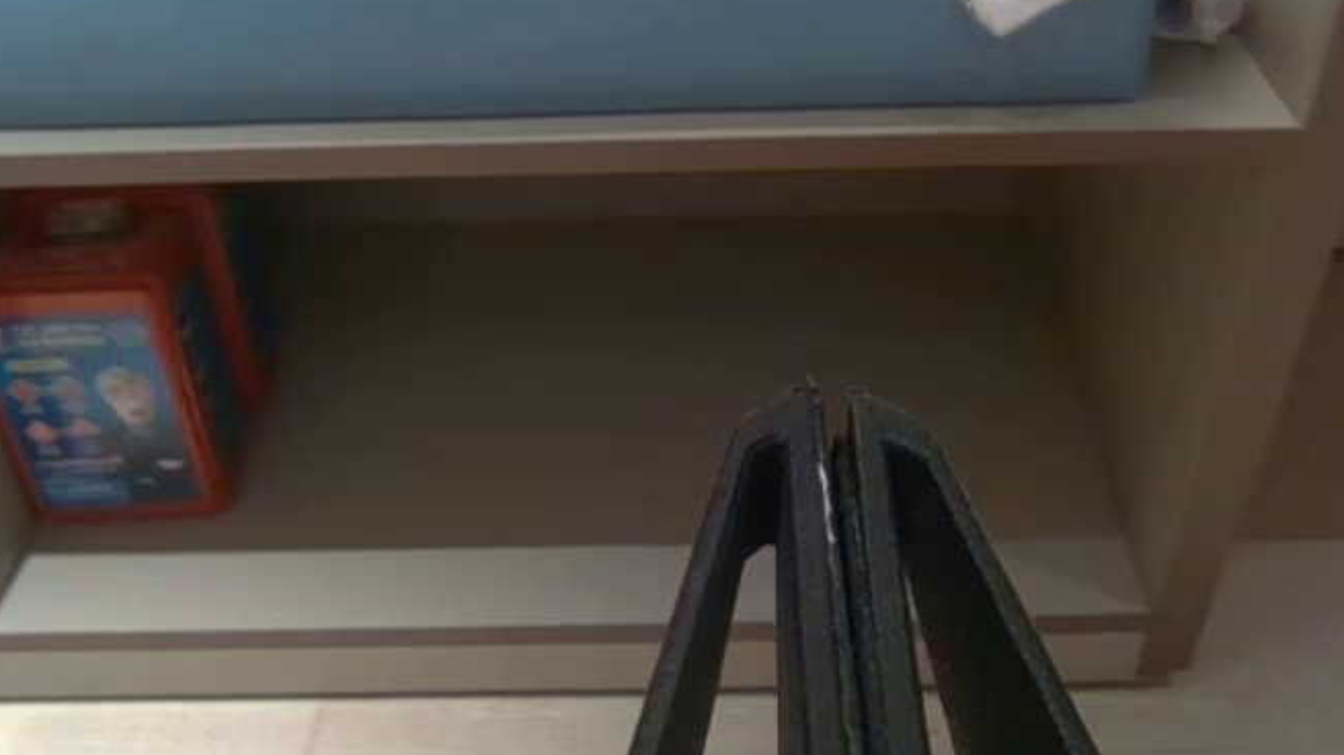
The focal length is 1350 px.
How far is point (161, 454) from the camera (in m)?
0.93
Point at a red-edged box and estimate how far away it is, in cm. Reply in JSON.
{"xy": [83, 310], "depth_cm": 85.6}
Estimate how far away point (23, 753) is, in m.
0.91
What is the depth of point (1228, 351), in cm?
74.4
